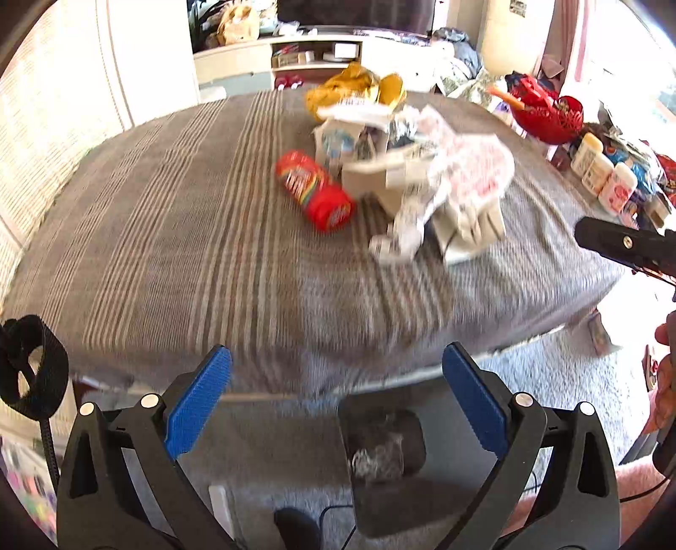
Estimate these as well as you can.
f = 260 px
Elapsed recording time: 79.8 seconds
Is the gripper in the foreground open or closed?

It is open.

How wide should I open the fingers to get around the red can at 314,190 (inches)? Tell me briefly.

Maybe 1.3 inches.

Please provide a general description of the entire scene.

A gripper with blue pads on its jaws faces a surface covered with striped brown-grey fabric, on which a red cylindrical container lies beside a heap of crumpled paper, packaging and a yellow item. A dark bin stands on the grey carpet below, and part of a person's hand is visible at the right edge. A cabinet with a screen and assorted household items stands in the background.

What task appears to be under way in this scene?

Possibly tidying up a cluttered surface.

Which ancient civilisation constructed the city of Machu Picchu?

Machu Picchu was constructed by the Inca civilisation in the fifteenth century.

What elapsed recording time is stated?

The stated elapsed recording time is 79.8 seconds.

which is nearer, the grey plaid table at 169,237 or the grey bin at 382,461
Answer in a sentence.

The grey plaid table is nearer.

